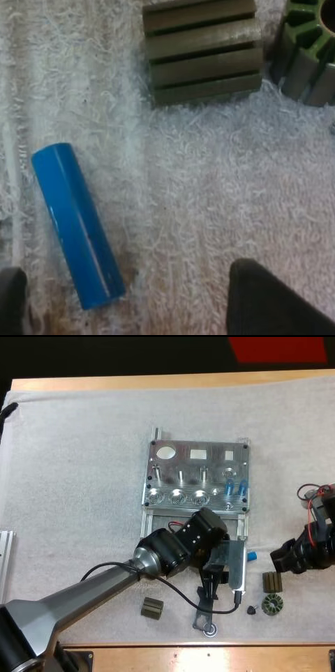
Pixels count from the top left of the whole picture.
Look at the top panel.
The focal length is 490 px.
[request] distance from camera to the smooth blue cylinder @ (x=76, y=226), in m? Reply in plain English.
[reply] From where the picture was taken, the smooth blue cylinder @ (x=76, y=226) is about 0.189m away.
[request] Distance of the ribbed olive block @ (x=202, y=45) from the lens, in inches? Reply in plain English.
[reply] Measured from the camera, the ribbed olive block @ (x=202, y=45) is 6.9in away.
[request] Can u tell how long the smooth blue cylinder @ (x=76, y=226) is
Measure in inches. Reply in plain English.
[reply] Lengthwise, the smooth blue cylinder @ (x=76, y=226) comes in at around 2.6in.
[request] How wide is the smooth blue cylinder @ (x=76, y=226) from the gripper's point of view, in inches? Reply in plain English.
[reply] The estimated width of the smooth blue cylinder @ (x=76, y=226) is 0.7in.
